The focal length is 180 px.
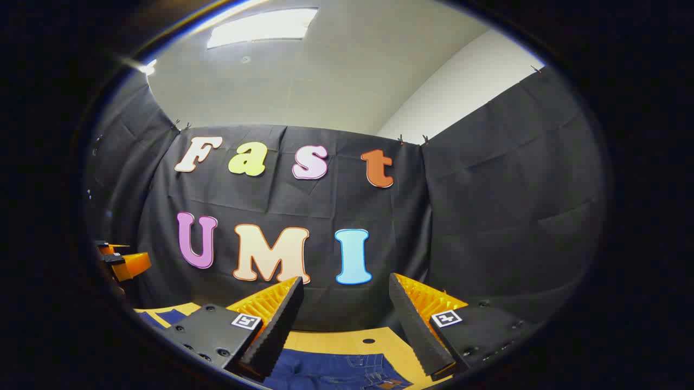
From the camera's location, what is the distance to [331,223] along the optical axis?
31.72 inches

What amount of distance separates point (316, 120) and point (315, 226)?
2.494 metres

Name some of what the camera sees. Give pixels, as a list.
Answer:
- table [347, 341]

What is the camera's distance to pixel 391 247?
79.8 cm

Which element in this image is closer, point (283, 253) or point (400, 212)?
point (283, 253)

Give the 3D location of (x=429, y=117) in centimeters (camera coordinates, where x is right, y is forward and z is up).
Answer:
(80.1, 140.5, 91.5)

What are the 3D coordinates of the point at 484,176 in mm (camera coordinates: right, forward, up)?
(649, 637, 125)

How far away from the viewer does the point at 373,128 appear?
2.823 meters

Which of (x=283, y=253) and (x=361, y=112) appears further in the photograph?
(x=361, y=112)

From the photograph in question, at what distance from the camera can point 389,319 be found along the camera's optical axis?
64.8 centimetres

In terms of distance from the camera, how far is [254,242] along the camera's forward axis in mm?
670

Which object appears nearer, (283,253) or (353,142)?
(283,253)

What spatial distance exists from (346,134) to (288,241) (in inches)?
32.25

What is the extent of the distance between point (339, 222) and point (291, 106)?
2412 mm

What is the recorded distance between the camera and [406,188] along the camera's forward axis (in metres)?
0.969

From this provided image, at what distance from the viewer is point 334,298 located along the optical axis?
642 mm

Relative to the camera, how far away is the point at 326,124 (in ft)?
8.985

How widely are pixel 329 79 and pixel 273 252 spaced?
94.59 inches
